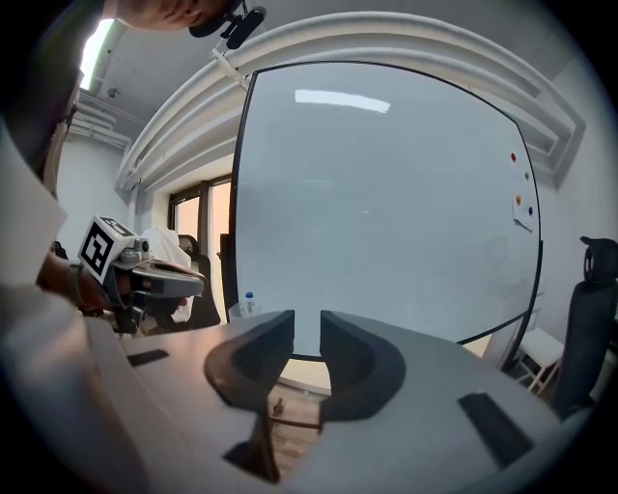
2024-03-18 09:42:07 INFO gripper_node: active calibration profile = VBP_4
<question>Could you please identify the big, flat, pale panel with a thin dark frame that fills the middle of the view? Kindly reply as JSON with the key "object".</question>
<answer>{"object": "whiteboard"}</answer>
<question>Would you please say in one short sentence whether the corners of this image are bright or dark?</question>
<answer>The corners of the image are dark.</answer>
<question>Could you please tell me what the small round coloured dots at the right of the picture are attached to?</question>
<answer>The large white board</answer>
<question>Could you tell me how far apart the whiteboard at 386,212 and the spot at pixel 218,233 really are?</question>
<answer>Estimated: 163.6 cm.</answer>
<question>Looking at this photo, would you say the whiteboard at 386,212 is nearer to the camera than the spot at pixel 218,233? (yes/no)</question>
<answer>Yes</answer>
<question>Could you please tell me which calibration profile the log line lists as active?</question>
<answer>The active calibration profile is VBP_4.</answer>
